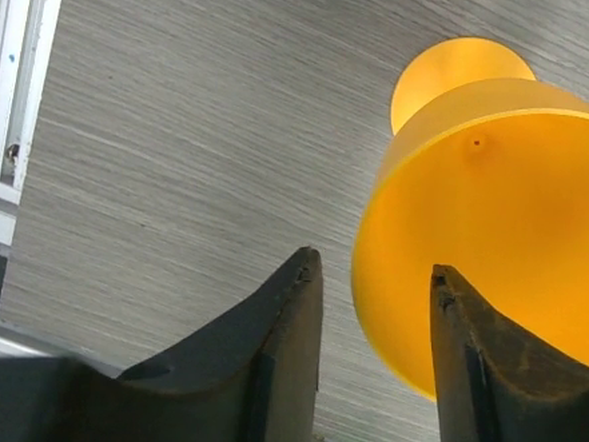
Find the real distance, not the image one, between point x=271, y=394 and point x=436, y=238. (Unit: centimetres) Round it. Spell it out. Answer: Twelve centimetres
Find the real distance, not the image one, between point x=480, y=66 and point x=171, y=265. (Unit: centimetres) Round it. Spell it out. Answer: Twenty centimetres
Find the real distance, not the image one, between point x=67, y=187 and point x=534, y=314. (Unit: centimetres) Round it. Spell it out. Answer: Twenty-six centimetres
